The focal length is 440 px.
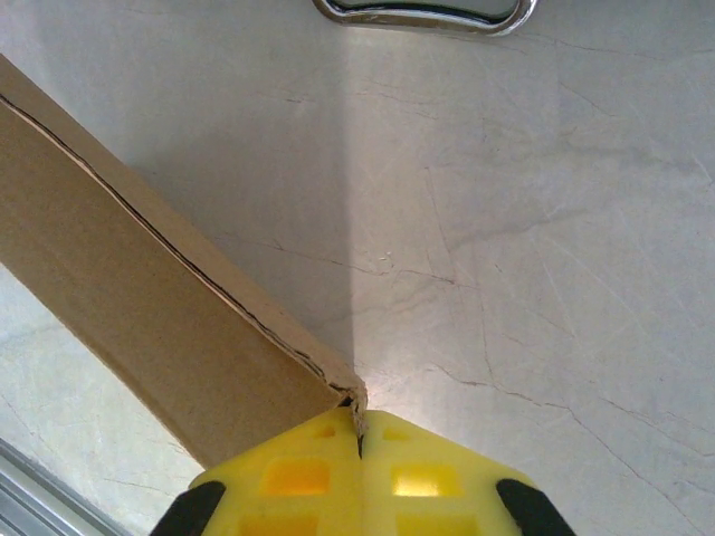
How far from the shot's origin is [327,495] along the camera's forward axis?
61mm

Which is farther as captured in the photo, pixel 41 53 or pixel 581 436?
pixel 41 53

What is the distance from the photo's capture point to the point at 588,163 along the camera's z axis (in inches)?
7.62

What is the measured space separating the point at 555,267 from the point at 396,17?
0.452ft

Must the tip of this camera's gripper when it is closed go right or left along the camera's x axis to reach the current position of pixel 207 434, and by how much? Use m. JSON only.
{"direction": "left", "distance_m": 0.039}

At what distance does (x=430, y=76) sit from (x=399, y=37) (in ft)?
0.081

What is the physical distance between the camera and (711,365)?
0.625 feet

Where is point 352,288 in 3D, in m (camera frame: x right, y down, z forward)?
(0.000, 0.010, 0.239)

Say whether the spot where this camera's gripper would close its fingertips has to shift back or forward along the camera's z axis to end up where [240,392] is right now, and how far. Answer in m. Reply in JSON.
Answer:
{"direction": "forward", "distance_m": 0.022}

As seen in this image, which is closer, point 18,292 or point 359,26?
point 359,26

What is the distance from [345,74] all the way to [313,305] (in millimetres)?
123

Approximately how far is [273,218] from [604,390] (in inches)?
7.47

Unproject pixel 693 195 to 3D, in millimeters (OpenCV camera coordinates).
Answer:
(143, -31, 183)

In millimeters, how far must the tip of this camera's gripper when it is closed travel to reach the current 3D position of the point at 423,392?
150

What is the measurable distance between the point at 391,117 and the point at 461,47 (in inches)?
1.75

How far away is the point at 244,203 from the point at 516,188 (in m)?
0.147

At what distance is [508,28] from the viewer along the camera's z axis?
0.611 ft

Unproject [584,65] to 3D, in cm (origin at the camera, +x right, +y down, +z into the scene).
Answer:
(10.0, -8.8, 18.8)

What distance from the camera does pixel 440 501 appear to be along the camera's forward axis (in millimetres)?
59

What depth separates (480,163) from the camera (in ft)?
0.682

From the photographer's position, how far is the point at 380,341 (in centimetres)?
23.8

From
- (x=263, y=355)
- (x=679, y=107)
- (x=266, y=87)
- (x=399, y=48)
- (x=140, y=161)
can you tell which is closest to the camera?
(x=263, y=355)

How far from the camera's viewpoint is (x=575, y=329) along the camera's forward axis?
20.6cm

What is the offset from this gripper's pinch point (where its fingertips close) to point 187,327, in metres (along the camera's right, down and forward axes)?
(-0.046, -0.019, 0.026)

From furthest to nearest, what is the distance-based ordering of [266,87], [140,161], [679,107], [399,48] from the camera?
[140,161]
[266,87]
[399,48]
[679,107]

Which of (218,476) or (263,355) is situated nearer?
(218,476)

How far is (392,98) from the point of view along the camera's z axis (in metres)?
0.216
